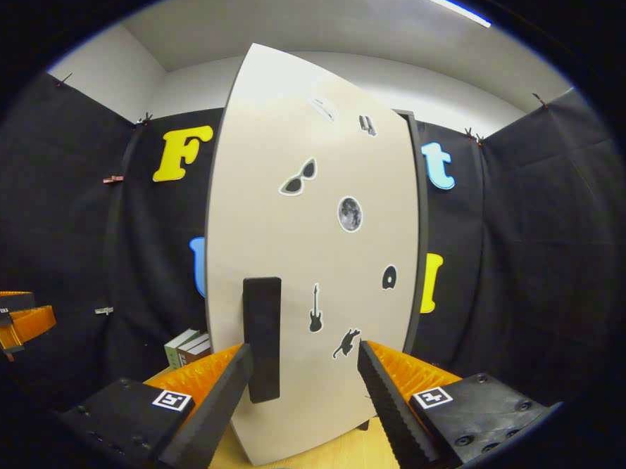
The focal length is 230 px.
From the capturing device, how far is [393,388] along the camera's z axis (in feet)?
0.254

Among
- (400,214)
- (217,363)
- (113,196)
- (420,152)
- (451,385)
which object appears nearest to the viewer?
(451,385)

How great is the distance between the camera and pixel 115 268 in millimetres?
706

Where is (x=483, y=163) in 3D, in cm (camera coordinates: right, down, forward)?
(94.0, -45.4, 92.8)

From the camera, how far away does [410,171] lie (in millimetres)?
391

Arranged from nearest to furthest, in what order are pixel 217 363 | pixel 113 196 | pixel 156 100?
pixel 217 363
pixel 113 196
pixel 156 100

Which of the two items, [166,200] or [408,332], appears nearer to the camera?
[408,332]

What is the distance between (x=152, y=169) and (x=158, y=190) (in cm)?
13.3

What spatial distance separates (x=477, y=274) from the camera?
915 mm

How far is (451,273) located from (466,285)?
0.423 feet

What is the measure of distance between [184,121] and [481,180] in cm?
154.0

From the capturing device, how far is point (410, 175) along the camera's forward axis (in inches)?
15.37

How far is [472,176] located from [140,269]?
1.674 meters

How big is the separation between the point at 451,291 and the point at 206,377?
1122 millimetres

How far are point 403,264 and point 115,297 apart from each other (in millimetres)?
1116

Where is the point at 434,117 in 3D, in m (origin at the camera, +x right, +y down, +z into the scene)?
(0.702, -0.767, 0.994)

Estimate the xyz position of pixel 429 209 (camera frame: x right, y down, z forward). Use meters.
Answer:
(0.529, -0.134, 0.923)

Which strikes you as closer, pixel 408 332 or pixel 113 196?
pixel 408 332

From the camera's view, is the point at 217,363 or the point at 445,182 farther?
the point at 445,182

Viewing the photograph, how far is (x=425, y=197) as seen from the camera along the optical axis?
399 mm

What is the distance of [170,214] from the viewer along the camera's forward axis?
0.796m

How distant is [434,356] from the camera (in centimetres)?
90.3

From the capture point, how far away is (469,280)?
91.4cm
